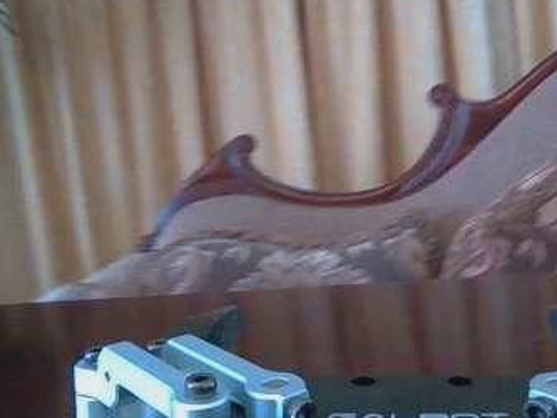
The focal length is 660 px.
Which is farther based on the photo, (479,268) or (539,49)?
(539,49)

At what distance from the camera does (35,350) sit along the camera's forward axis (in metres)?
0.533

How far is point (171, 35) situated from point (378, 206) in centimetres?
112.7

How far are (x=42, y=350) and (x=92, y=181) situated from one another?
2106 mm

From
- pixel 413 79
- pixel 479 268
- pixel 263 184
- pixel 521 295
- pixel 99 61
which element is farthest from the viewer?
pixel 99 61

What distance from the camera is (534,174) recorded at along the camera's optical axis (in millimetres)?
1440

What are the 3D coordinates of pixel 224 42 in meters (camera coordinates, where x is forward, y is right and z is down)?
(2.353, -0.186, -0.598)

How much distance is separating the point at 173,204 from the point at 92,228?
0.784m

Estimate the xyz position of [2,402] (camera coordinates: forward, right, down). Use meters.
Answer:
(0.446, -0.172, 0.121)

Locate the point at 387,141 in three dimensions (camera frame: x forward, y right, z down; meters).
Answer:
(2.251, 0.382, -0.237)

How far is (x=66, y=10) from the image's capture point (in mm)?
2483

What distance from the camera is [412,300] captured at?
19.88 inches

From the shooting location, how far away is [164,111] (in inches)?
96.83

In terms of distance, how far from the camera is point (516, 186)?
4.763ft

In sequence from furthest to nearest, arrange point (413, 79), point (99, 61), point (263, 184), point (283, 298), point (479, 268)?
point (99, 61)
point (413, 79)
point (263, 184)
point (479, 268)
point (283, 298)

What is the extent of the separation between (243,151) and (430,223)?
57.2cm

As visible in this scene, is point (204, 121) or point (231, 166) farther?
point (204, 121)

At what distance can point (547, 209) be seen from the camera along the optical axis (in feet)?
4.494

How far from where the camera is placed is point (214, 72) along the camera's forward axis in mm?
2385

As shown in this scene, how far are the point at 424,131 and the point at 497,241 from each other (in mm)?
846

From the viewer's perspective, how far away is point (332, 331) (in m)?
0.470

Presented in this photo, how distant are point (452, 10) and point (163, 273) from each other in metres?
1.264

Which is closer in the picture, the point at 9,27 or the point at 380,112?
the point at 380,112
